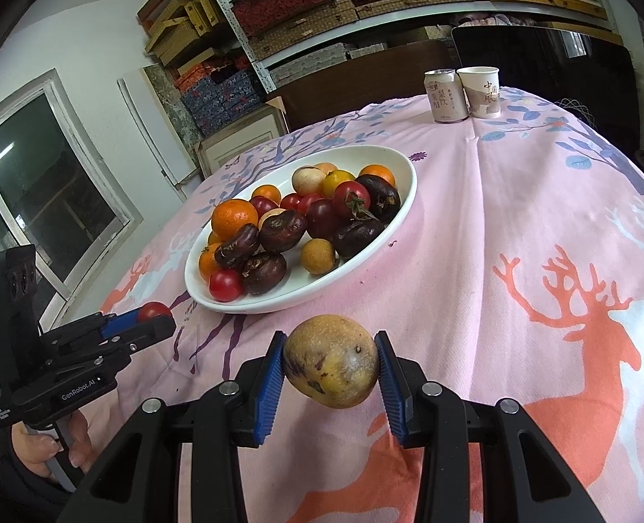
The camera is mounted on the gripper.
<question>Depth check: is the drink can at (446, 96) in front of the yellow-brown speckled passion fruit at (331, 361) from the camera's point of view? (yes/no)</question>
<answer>No.</answer>
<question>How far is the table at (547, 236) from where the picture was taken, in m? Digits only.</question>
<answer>0.143</answer>
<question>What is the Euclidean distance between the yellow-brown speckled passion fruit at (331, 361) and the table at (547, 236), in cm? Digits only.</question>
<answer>17.7</answer>
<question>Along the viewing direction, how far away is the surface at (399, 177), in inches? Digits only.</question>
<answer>9.3</answer>
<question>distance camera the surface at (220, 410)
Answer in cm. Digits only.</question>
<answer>6.5</answer>
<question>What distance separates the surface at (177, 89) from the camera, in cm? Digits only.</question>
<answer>128.0</answer>
